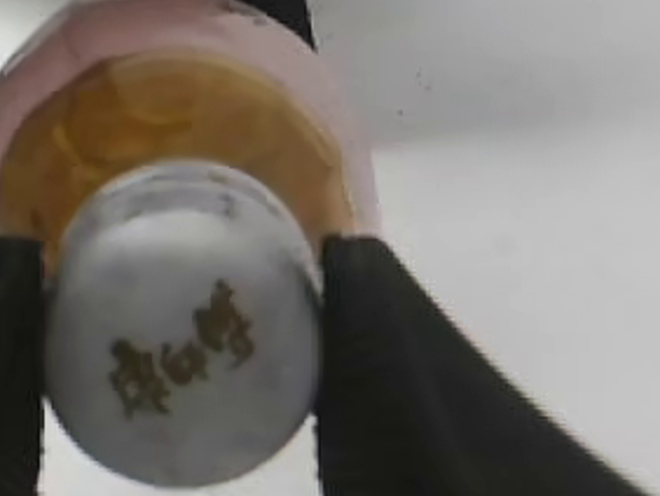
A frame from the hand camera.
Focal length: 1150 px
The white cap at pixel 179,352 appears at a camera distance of 4.5 inches.
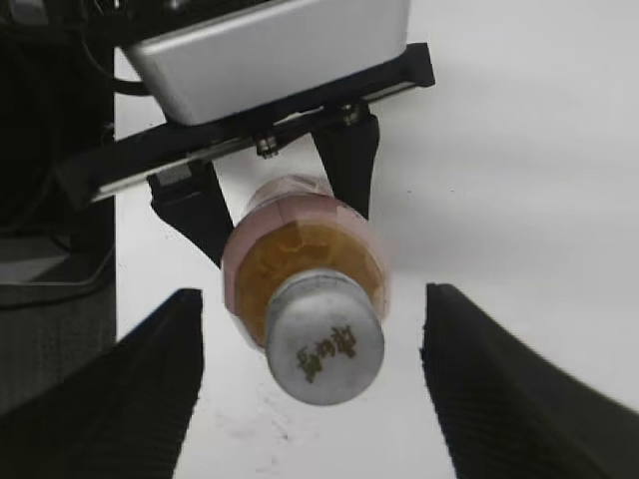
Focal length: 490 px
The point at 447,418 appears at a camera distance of 4.2 inches.
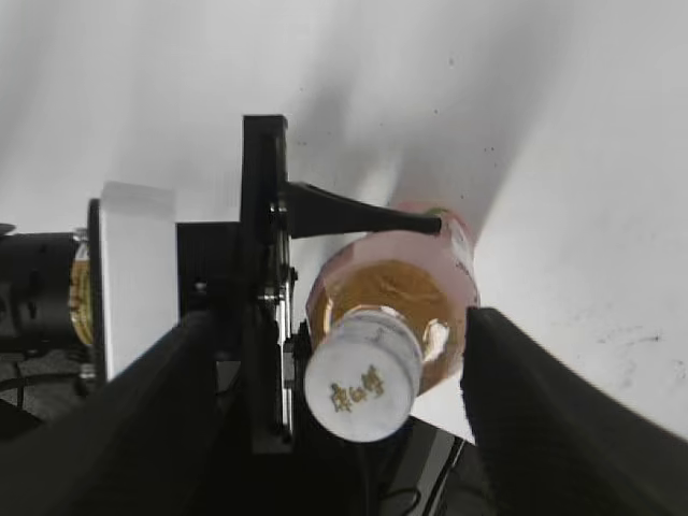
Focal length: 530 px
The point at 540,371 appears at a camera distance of 3.5 inches.
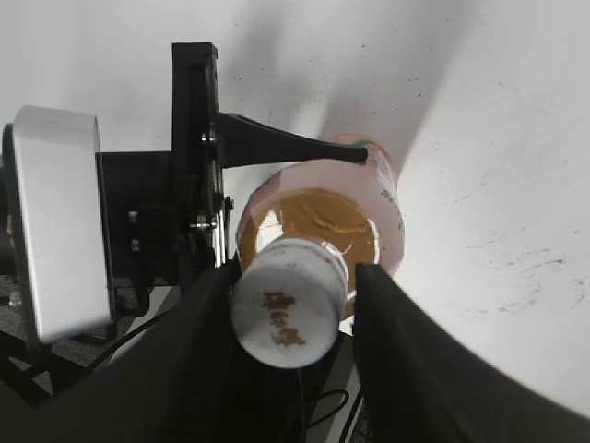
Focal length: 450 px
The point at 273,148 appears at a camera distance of 8.1 inches.
